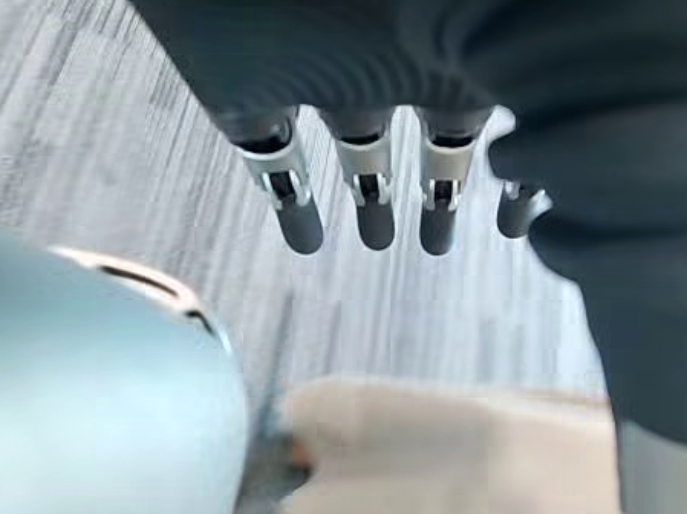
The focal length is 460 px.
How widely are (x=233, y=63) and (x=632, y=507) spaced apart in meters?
0.101

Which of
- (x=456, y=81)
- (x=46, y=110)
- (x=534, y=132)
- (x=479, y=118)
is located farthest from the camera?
(x=46, y=110)

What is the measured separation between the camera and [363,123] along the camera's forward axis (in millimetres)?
122

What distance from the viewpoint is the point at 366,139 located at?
13.4cm

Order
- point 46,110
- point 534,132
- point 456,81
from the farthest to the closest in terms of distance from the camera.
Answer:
1. point 46,110
2. point 456,81
3. point 534,132

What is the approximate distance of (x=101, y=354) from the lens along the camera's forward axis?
0.446 feet

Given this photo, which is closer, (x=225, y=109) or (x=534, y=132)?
(x=534, y=132)

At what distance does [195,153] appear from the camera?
615mm

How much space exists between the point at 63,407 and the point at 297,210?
0.086 meters

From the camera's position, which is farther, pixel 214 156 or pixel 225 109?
pixel 214 156

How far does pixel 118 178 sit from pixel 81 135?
0.059 metres

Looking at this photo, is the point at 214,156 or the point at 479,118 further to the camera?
the point at 214,156

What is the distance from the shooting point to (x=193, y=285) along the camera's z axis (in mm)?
589

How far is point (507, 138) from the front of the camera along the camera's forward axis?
2.60 inches

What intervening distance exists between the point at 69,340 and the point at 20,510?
40mm

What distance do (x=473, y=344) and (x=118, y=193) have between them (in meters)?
0.506

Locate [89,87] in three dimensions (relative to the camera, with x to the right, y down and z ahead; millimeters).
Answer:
(-289, -193, 594)

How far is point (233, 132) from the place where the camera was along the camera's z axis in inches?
4.69

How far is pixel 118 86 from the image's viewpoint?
1.972 ft

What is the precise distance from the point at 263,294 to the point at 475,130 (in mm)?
515

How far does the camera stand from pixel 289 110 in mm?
120

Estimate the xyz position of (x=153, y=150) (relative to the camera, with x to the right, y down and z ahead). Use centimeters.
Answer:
(-22.4, -12.6, 60.3)

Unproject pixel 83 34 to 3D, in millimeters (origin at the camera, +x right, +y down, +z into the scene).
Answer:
(-296, -255, 600)
